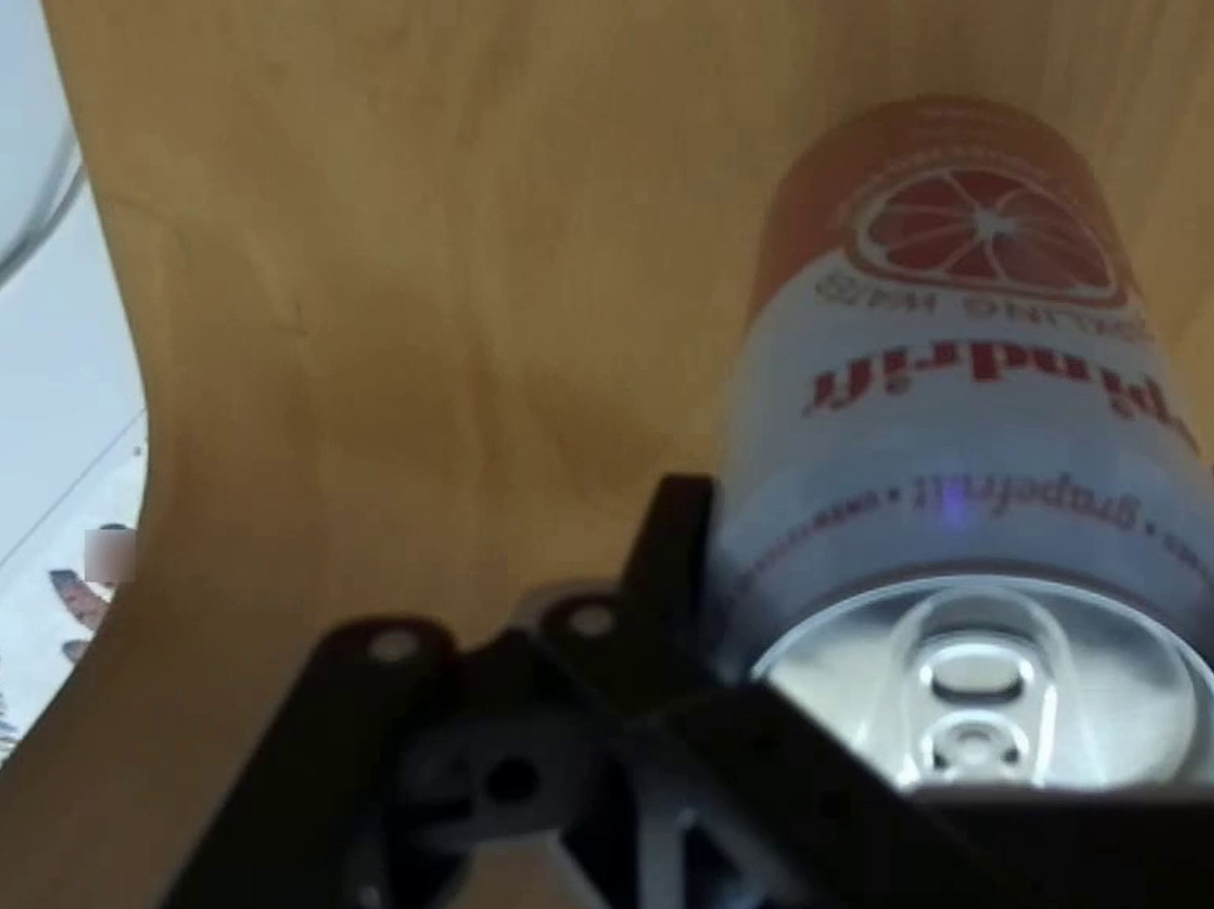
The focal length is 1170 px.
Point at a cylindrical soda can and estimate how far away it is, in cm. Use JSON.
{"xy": [977, 568], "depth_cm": 11.9}
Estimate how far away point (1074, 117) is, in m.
0.24
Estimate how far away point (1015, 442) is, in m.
0.13
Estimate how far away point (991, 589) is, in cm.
12.3
